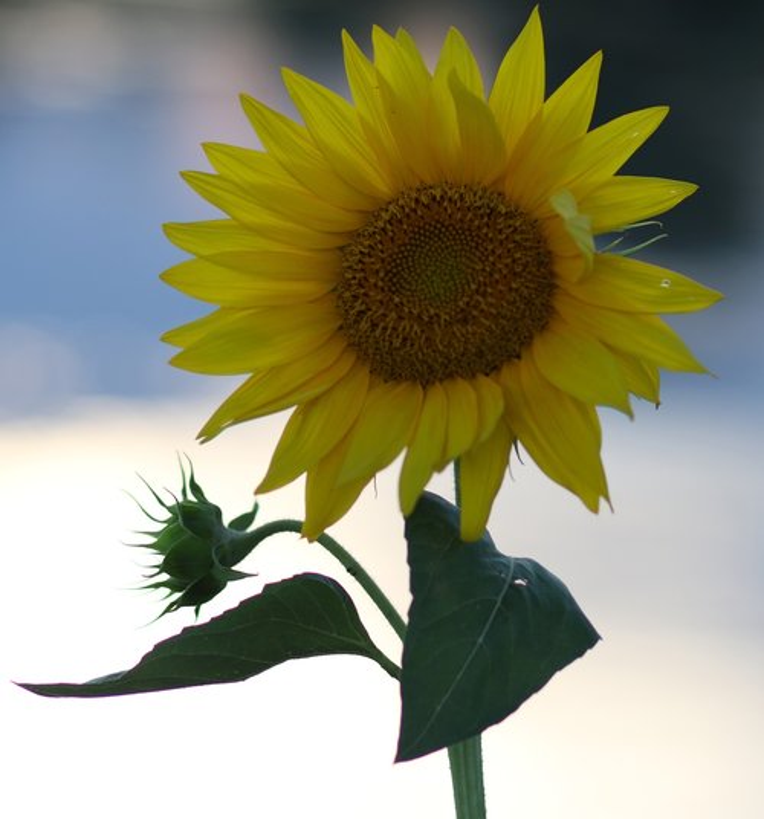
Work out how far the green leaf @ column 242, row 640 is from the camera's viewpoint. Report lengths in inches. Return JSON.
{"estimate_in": 22.9}
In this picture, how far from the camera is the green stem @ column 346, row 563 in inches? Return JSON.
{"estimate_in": 22.6}
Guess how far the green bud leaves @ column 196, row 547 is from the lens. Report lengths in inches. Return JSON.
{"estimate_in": 22.9}
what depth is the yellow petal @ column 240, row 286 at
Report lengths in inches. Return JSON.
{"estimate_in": 22.7}
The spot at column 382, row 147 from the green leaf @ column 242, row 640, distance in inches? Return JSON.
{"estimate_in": 5.3}
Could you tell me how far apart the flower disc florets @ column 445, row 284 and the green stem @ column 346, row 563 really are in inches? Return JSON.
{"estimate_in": 3.1}
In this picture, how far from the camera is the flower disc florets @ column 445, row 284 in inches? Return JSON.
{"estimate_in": 22.8}
